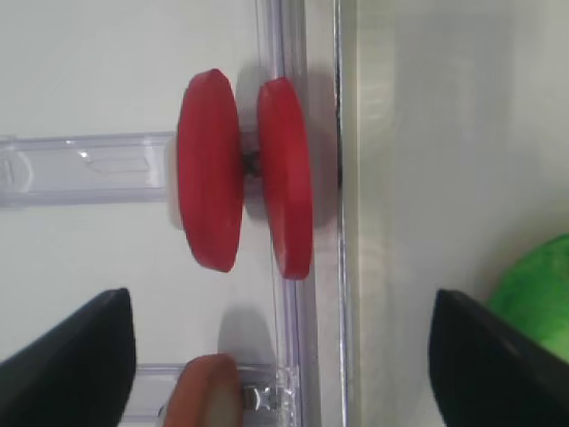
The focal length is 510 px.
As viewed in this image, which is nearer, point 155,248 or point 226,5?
point 226,5

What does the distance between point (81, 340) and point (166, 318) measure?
0.613 feet

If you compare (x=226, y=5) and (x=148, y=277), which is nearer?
(x=226, y=5)

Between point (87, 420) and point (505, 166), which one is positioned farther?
point (505, 166)

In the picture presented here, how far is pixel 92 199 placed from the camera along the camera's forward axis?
26.1 centimetres

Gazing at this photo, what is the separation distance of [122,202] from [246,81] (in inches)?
3.52

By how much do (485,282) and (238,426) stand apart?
0.475 ft

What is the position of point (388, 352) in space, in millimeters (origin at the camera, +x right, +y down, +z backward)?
(54, 72, -269)

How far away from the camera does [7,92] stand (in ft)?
0.820

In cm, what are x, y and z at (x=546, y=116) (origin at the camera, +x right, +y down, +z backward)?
(11.8, -4.4, -23.0)

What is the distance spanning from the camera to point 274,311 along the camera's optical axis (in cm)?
26.9

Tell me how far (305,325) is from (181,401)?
0.082 m

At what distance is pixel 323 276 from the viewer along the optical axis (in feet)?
0.852

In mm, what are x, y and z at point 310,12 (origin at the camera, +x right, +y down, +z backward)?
(12, -91, -227)

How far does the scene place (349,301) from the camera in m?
0.260

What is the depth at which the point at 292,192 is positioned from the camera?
0.548 feet

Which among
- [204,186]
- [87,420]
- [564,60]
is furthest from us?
[564,60]

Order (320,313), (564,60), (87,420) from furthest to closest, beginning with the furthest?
(320,313) → (564,60) → (87,420)

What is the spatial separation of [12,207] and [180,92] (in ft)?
0.360

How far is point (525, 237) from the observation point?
9.68 inches

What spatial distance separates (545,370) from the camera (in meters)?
0.083

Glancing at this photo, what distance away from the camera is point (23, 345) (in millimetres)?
286

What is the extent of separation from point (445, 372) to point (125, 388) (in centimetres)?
7.0
